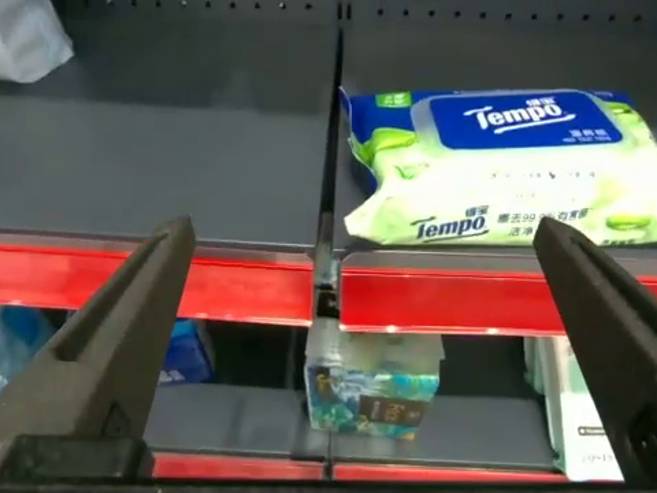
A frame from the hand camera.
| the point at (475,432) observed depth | 60.1 cm |
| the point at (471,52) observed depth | 41.1 cm |
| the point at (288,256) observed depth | 25.5 cm |
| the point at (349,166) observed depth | 30.4 cm |
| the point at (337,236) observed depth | 25.9 cm |
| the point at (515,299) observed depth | 25.9 cm |
